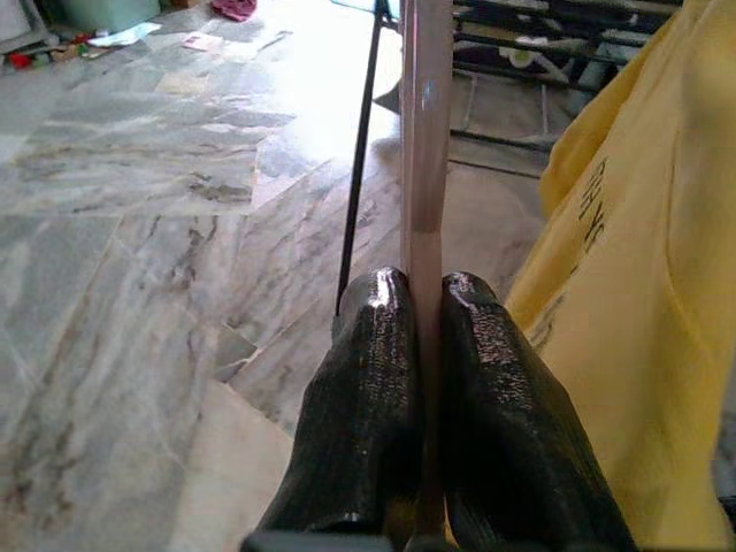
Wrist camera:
In this image, the depth of pixel (533,69) is roughly 121.3 cm.
In this image, the depth of pixel (117,309) is roughly 92.4 cm.
In this image, the depth of pixel (197,500) is roughly 70.9 cm.
In this image, the depth of pixel (217,171) is roughly 122.0 cm.
In this image, the depth of pixel (73,267) is roughly 98.7 cm.
In this image, the depth of pixel (219,411) is roughly 80.3 cm.
